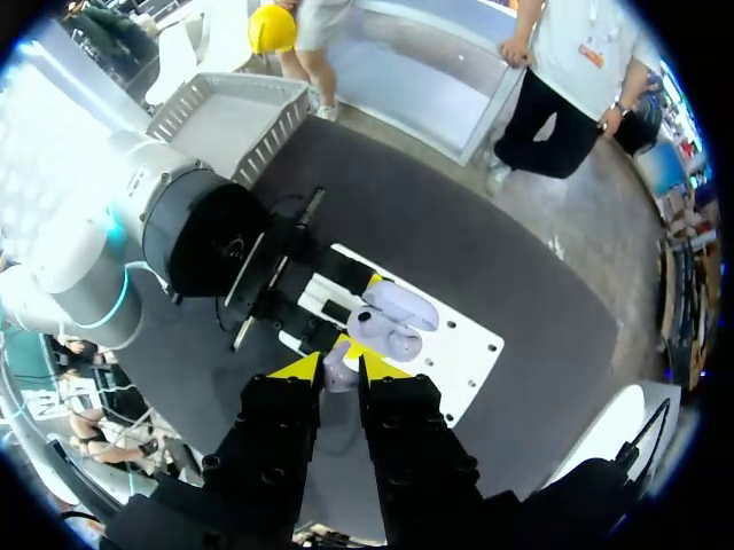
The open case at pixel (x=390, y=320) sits 0.143 meters from the camera.
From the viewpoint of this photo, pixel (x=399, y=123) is 1.148 meters away.
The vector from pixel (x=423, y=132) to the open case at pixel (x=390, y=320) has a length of 1.286 meters.
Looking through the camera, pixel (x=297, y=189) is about 0.352 meters away.
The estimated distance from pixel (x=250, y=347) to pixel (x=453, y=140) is 1.244 meters.
